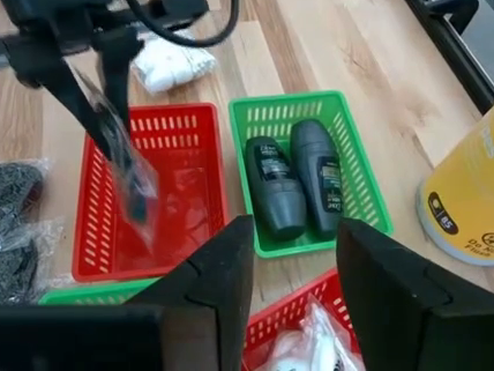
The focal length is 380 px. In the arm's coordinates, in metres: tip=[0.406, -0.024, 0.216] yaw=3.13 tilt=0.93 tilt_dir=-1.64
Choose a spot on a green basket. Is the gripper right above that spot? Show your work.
Green basket: at (263, 116)
Spot straight below the gripper: (249, 341)
Error right in the image ≈ 0.009 m
Error up in the image ≈ 0.196 m
Image right, in the arm's axes = (cos(yaw), sin(yaw)) = (cos(3.13), sin(3.13)) = (-1.000, 0.012)
Image up, in the arm's axes = (-sin(yaw), cos(yaw)) = (-0.012, -1.000)
Move = error right · image right + error up · image up = 0.009 · (-1.000, 0.012) + 0.196 · (-0.012, -1.000) = (-0.011, -0.196) m
New position = tip + move = (0.406, -0.024) + (-0.011, -0.196) = (0.395, -0.220) m
Length of the move = √((-0.011)² + (-0.196)²) = 0.196 m
Lined up (within 0.02 m)? 0.196 ≥ 0.02, so no
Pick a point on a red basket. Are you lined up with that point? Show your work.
Red basket: at (173, 128)
Spot straight below the gripper: (249, 341)
Error right in the image ≈ -0.078 m
Error up in the image ≈ 0.180 m
Image right, in the arm's axes = (cos(yaw), sin(yaw)) = (cos(3.13), sin(3.13)) = (-1.000, 0.012)
Image up, in the arm's axes = (-sin(yaw), cos(yaw)) = (-0.012, -1.000)
Move = error right · image right + error up · image up = -0.078 · (-1.000, 0.012) + 0.180 · (-0.012, -1.000) = (0.076, -0.181) m
New position = tip + move = (0.406, -0.024) + (0.076, -0.181) = (0.482, -0.205) m
Length of the move = √(0.076² + (-0.181)²) = 0.196 m
Lined up (within 0.02 m)? 0.196 ≥ 0.02, so no
